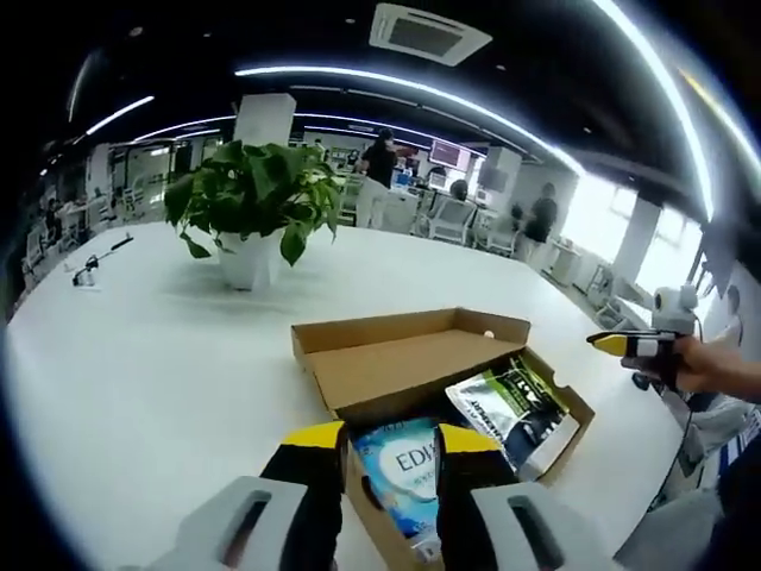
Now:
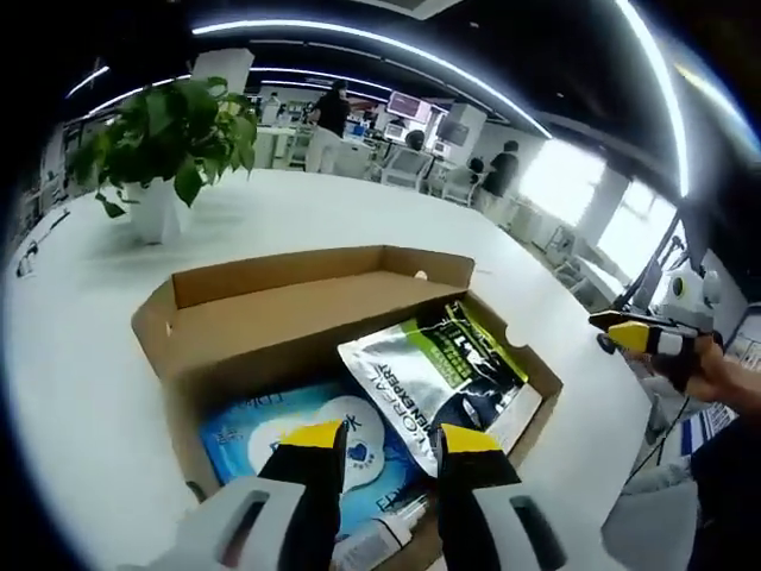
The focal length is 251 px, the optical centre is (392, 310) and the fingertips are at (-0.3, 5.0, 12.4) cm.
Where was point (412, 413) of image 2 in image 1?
[493, 433]
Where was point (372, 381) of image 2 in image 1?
[468, 411]
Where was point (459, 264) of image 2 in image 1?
[519, 326]
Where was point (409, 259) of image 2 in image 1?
[479, 321]
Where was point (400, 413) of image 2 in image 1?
[486, 432]
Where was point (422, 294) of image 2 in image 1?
[494, 351]
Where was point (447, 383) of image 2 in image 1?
[514, 413]
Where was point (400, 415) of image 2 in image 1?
[487, 434]
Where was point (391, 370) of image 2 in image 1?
[479, 404]
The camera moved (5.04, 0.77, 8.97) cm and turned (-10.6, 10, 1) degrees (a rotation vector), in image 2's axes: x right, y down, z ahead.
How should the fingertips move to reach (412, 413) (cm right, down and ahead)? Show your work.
In image 1: (493, 433)
Lens distortion: too large to triangulate
Depth by eye ≈ 16.5 cm
Right of the camera ≈ 1.4 cm
Down from the camera ≈ 7.3 cm
Offset = (right, down, depth) − fingertips = (1.4, 7.3, 16.5) − (-0.3, 5.0, 12.4) = (1.7, 2.3, 4.1) cm
Would the fingertips close on that exact spot? no
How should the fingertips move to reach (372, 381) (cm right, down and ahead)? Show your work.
In image 1: (468, 411)
Lens distortion: too large to triangulate
Depth by eye ≈ 17.1 cm
Right of the camera ≈ -1.4 cm
Down from the camera ≈ 5.0 cm
Offset = (right, down, depth) − fingertips = (-1.4, 5.0, 17.1) − (-0.3, 5.0, 12.4) = (-1.1, 0.0, 4.7) cm
Would the fingertips close on that exact spot? no
